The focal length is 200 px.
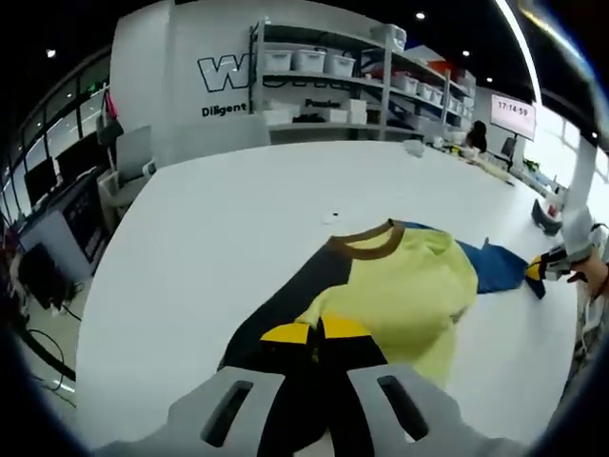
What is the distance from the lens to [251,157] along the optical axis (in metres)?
0.676

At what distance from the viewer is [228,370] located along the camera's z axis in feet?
0.178

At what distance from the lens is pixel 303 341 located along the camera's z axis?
0.265 ft

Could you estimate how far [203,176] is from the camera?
537 mm

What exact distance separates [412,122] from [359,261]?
333.5 centimetres

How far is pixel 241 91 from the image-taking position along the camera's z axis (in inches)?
73.34

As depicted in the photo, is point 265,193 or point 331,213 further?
point 265,193

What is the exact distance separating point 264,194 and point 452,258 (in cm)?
38.1

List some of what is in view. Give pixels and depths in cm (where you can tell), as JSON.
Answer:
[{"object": "garment", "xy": [408, 285]}, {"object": "white desk", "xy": [219, 219], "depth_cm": 35.1}]

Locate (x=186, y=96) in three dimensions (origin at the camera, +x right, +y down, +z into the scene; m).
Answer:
(-1.355, -1.459, 1.578)

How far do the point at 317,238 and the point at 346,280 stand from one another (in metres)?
0.100

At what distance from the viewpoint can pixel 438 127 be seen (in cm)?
225.9

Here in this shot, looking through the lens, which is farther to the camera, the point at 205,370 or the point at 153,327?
the point at 153,327

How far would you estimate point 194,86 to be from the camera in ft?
5.111

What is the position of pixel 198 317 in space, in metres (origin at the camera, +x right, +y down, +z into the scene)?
(-0.127, 0.102, 0.190)

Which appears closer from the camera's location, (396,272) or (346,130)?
(396,272)

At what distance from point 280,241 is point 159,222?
274mm

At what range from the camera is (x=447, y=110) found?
252.7 centimetres
